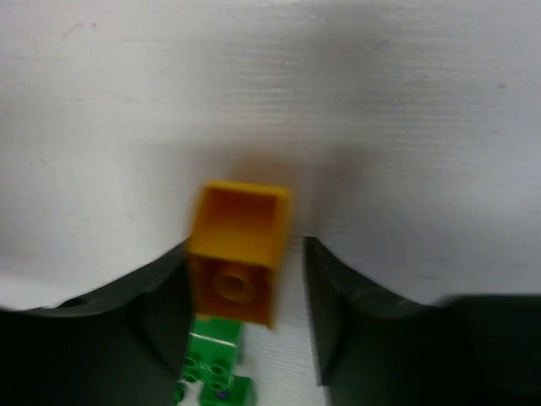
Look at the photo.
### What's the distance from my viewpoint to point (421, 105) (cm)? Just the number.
11.5

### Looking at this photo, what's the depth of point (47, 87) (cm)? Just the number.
14.1

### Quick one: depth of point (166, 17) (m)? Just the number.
0.117

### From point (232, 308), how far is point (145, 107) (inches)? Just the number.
3.5

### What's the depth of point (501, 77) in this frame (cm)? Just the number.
10.6

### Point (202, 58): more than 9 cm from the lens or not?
yep

